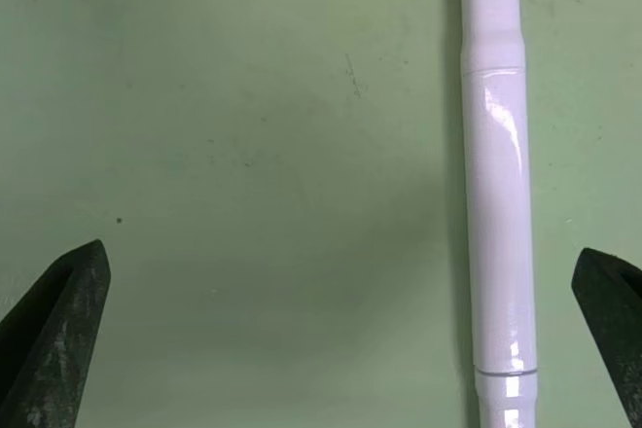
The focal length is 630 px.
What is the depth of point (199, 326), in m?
0.188
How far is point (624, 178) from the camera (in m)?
0.175
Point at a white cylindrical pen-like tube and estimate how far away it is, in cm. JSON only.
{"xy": [492, 44], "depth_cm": 16.0}
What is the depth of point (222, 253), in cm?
18.5
